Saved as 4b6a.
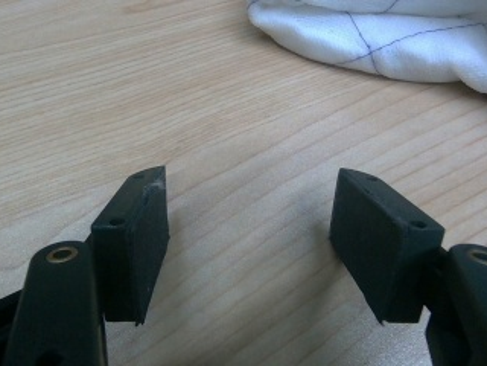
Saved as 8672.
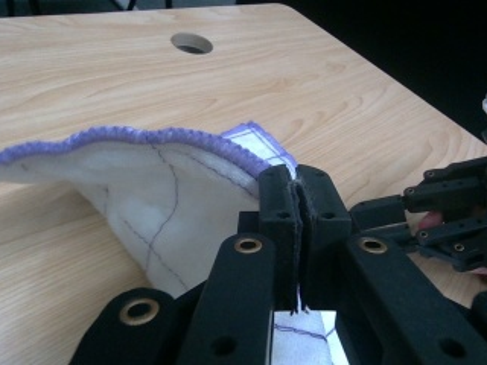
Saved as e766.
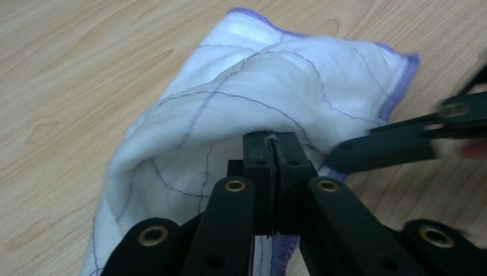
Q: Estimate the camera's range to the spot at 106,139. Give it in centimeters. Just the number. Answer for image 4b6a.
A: 12.2
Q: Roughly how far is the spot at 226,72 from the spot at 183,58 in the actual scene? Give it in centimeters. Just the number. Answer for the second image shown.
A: 4.9
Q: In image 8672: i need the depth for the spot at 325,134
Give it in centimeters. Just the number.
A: 34.0
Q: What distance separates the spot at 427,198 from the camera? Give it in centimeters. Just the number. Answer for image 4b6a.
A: 11.8
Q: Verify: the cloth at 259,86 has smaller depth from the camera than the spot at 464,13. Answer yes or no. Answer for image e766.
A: yes
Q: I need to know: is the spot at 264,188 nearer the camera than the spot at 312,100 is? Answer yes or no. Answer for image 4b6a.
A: yes
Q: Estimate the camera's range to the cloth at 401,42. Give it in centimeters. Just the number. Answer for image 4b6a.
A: 13.5
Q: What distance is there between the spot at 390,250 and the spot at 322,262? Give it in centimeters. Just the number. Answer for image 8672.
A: 1.7
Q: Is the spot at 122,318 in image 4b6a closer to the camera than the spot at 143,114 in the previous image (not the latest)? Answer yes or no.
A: yes
